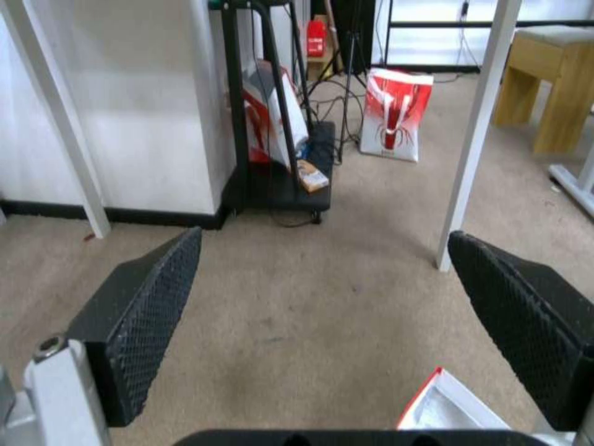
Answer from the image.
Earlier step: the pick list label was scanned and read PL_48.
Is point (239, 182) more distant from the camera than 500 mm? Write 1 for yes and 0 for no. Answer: 1
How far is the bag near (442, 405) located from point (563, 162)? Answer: My estimate is 1615 mm.
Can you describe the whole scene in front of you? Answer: I'm looking across a carpeted indoor floor, with my two dark textured gripper fingers at the left and right edges. Ahead are a white wall corner, a black wheeled stand with items on its base, and a printed bag standing on the floor near some cables. There are also pale upright legs, a wooden piece of furniture on the right, and part of a white item with a red edge near the bottom.
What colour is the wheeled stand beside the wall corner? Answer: The wheeled stand is black.
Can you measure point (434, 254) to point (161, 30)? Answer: Just about 999 mm.
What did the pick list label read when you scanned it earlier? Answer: The pick list label read PL_48.
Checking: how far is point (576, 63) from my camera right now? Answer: Roughly 1414 mm from the viewpoint.
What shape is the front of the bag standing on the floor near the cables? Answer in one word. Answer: Rectangular
